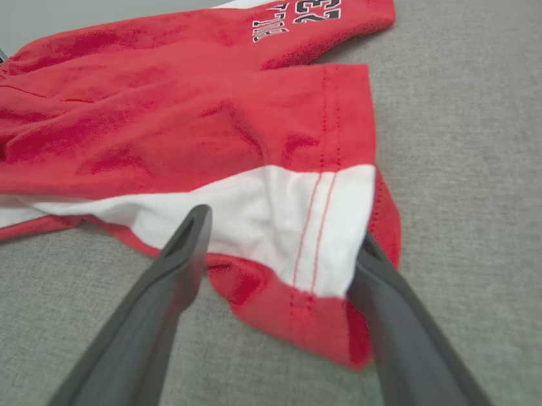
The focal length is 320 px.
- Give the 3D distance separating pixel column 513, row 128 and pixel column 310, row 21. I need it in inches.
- 5.5 in
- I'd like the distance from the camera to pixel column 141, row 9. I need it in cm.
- 70.4 cm
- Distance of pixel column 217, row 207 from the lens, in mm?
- 125 mm
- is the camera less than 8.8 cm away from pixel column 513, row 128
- no
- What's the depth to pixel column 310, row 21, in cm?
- 20.7 cm
